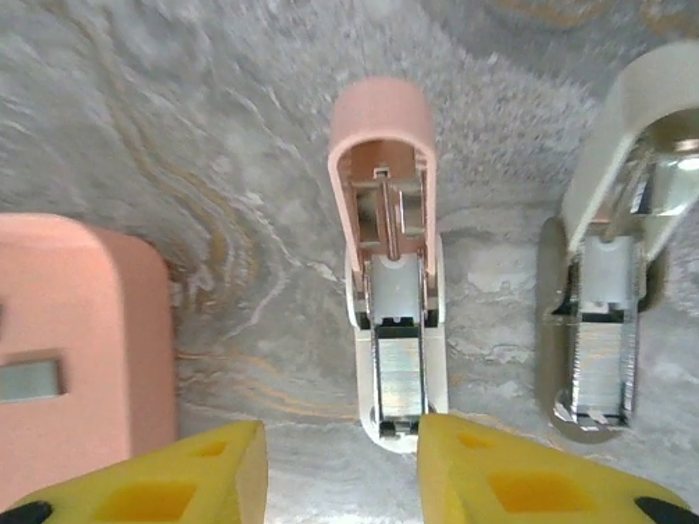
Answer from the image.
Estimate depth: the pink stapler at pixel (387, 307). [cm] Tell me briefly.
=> Maybe 15.4 cm.
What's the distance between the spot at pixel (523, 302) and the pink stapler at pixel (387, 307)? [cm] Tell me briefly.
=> Approximately 4.6 cm.
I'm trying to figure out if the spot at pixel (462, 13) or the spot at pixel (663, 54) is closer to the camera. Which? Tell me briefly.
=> That would be the spot at pixel (663, 54).
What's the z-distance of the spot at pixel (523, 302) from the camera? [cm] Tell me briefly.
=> That's 17.0 cm.
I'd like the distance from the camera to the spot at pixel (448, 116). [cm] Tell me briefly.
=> Around 16.9 cm.
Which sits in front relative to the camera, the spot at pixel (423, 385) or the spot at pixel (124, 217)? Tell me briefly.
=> That would be the spot at pixel (423, 385).
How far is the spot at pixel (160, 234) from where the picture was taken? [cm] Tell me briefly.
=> Roughly 18.1 cm from the viewpoint.
